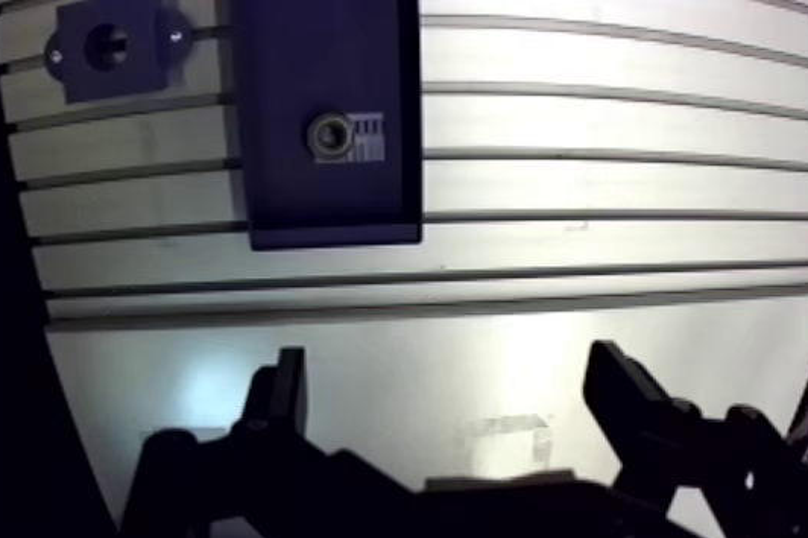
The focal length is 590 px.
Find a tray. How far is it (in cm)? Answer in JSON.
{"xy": [313, 63], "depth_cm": 38.7}
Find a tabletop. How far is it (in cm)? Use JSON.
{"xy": [647, 183], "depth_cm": 43.0}
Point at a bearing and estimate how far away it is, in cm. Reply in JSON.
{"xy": [328, 136], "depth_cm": 40.8}
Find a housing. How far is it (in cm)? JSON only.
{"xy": [107, 47], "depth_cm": 37.6}
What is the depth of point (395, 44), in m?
0.381
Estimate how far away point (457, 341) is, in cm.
48.1
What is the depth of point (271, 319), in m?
0.473
